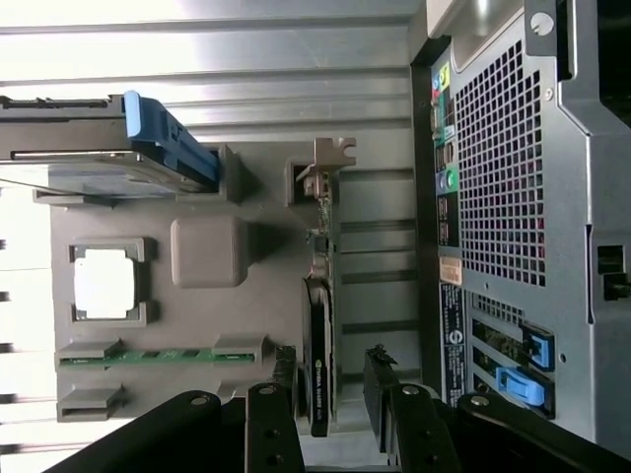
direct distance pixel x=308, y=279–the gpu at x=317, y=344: 40mm.
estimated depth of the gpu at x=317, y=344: 222mm.
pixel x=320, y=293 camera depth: 224mm.
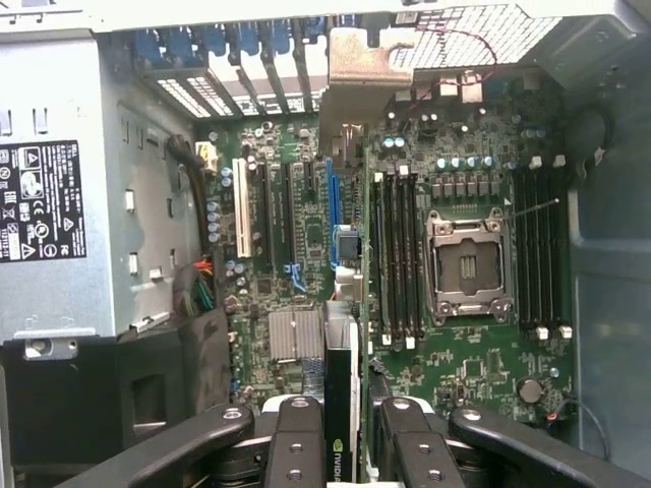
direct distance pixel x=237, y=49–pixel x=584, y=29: 217mm.
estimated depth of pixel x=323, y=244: 360mm.
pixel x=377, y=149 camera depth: 357mm.
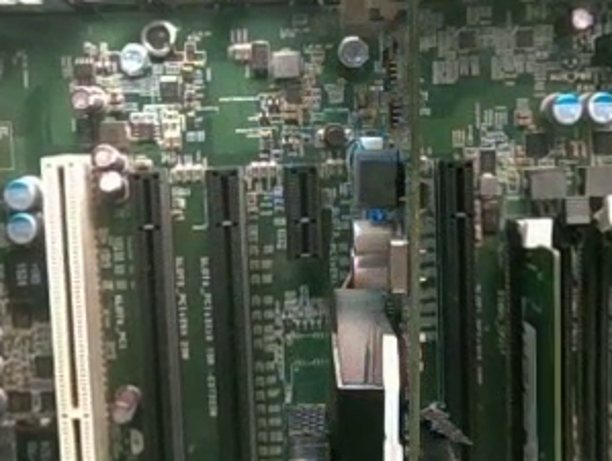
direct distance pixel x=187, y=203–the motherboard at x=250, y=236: 19mm.
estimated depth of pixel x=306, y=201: 217mm.
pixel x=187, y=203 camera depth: 220mm.
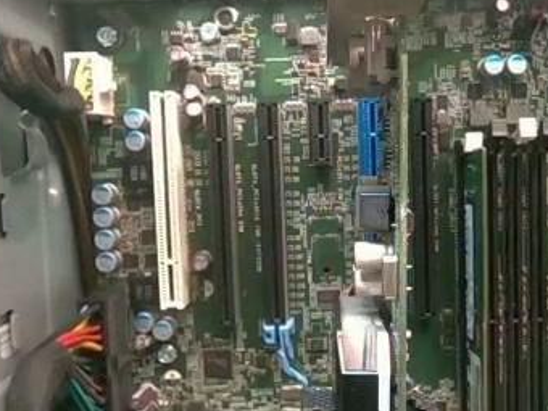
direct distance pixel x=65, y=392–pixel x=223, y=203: 91mm.
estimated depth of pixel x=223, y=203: 263mm.
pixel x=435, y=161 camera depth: 259mm.
